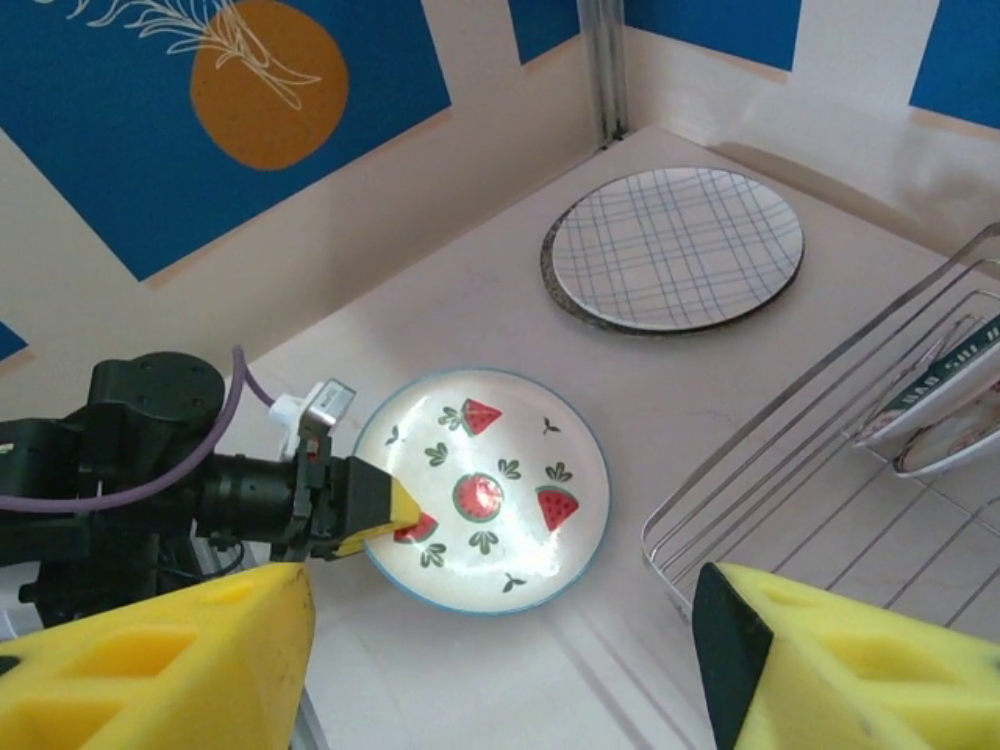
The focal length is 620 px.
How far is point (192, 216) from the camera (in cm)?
64.9
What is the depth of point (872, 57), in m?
0.56
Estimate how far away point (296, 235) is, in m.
0.73
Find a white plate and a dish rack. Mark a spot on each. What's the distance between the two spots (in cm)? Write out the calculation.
White plate: pixel (497, 460), depth ≈ 50.6 cm
Dish rack: pixel (797, 503), depth ≈ 47.4 cm
Gap in the image plane ≈ 23.5 cm
Depth gap = 50.6 - 47.4 = 3.2 cm
Distance = √(gap in the image plane² + depth gap²) = √(23.5² + 3.2²) = 23.7 cm
